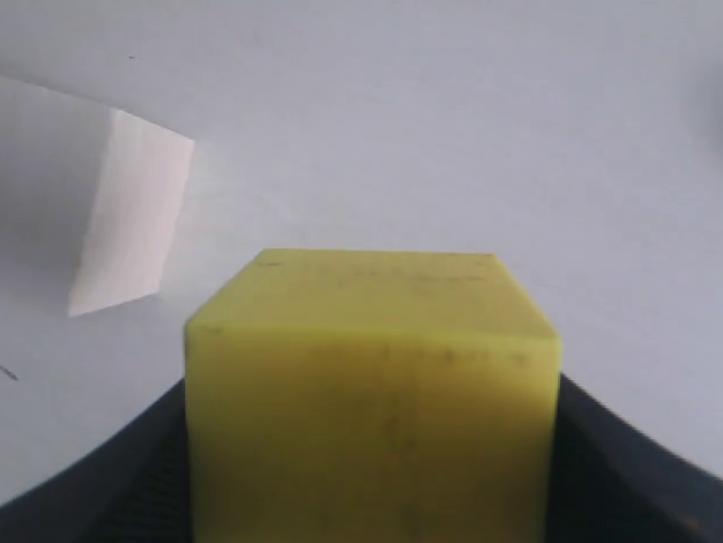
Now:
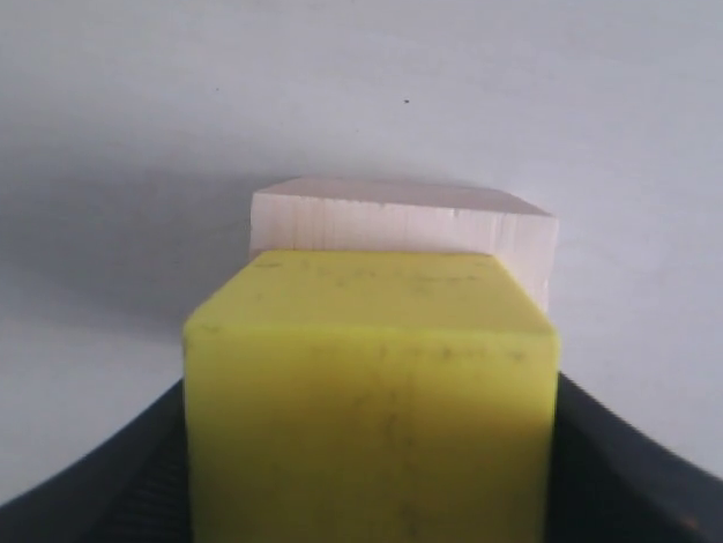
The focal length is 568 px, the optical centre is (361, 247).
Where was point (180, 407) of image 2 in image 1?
on the gripper
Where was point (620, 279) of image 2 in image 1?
[282, 227]
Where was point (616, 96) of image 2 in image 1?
[296, 90]
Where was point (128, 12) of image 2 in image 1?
out of view
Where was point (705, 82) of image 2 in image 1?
[357, 93]
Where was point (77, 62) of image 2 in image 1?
out of view
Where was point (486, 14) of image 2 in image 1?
[217, 12]
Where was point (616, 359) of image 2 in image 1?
hidden
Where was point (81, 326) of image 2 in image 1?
out of view
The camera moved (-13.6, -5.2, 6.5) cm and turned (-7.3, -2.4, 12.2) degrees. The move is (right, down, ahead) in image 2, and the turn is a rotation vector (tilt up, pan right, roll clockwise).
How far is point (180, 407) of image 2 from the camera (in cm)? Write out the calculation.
Same point in image 1: it moves with the camera, so can't triangulate
Depth by eye ≈ 9.4 cm
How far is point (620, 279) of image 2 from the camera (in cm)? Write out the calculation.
Same point in image 1: (282, 227)
Lens distortion: small
Corrected for the turn = (282, 227) rotated by (7.3, 2.4, -12.2) degrees = (295, 169)
Parallax in x = 295 - 620 = -325 px
Pixels from centre = 295 - 361 = -66 px
Depth = (focal length * move right - pixels from centre * move ahead) / parallax = (568 * (-13.6) - (-66) * 6.5) / (-325) = (-7724.8 - (-429)) / (-325) = -7295.8 / (-325) = 22.4 cm
